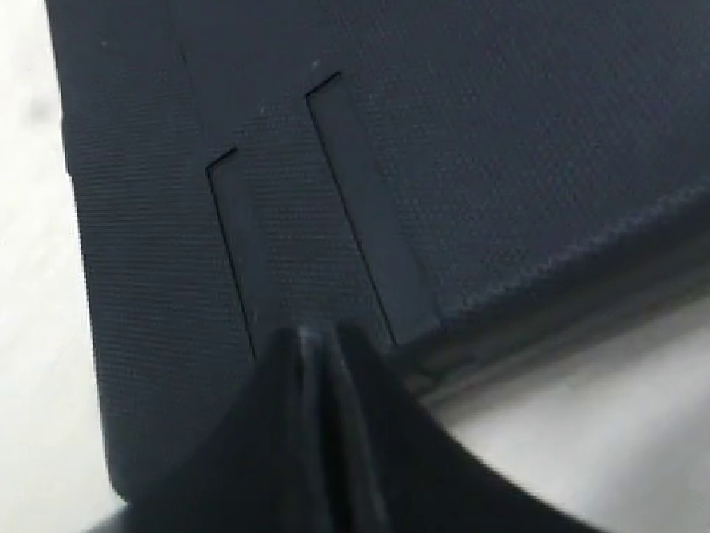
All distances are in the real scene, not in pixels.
Prompt: What is the distance between the spot at [548, 417] and the spot at [654, 421], measured point to point?
Response: approx. 27 millimeters

Prompt: between the spot at [34, 135] and the spot at [388, 482] which is further from camera
Response: the spot at [34, 135]

Prompt: Tell me which of the spot at [654, 421] and the spot at [412, 511] sits nearer to the lens.
Response: the spot at [412, 511]

Prompt: Identify the one closer to the camera: the spot at [269, 455] or the spot at [625, 359].
Response: the spot at [269, 455]

Prompt: So how far away from us is the spot at [548, 417] in this picture?
Response: approx. 207 millimeters

Prompt: Between the spot at [34, 135] and the spot at [412, 511], what's the distance?
Response: approx. 348 millimeters

